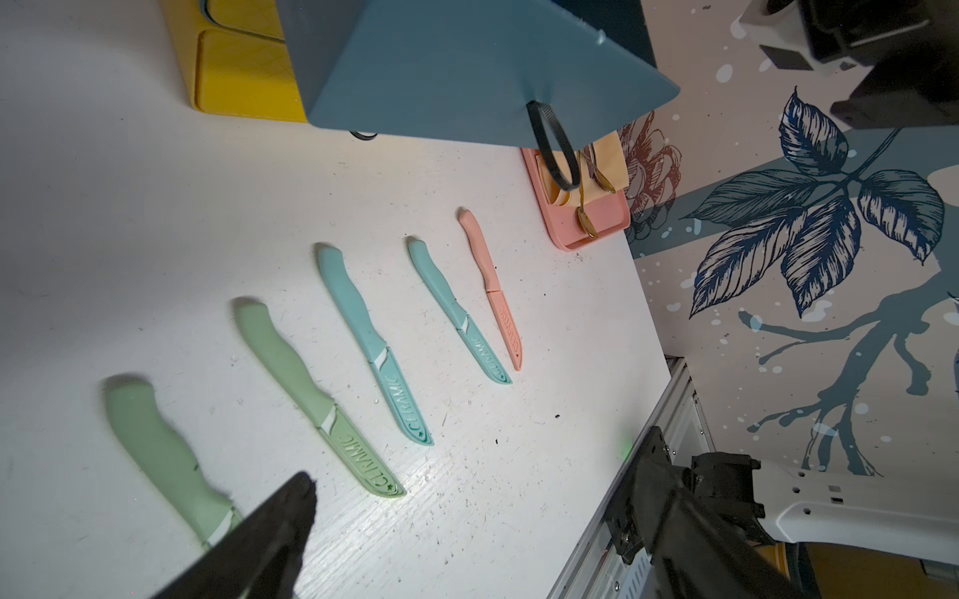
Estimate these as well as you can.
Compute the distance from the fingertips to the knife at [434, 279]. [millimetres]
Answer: 229 millimetres
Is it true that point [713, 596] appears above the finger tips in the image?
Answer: no
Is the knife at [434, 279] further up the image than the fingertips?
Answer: yes
